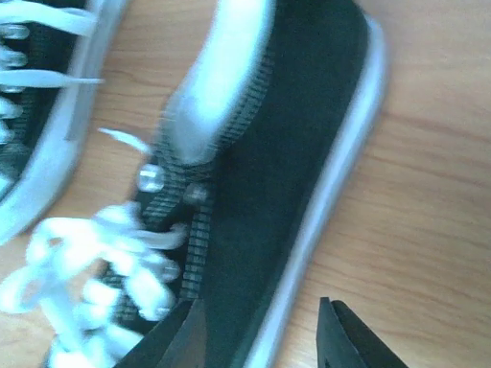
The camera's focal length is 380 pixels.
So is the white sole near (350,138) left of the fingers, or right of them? Right, as far as I can tell.
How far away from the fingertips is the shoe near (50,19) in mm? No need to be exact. That's about 204 mm.
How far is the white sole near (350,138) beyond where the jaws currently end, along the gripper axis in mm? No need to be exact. 69 mm from the fingertips.
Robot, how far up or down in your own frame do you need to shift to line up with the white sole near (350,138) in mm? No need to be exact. Just 25 mm up.
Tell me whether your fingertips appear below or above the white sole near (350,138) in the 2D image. In the 2D image, the fingertips are below the white sole near (350,138).
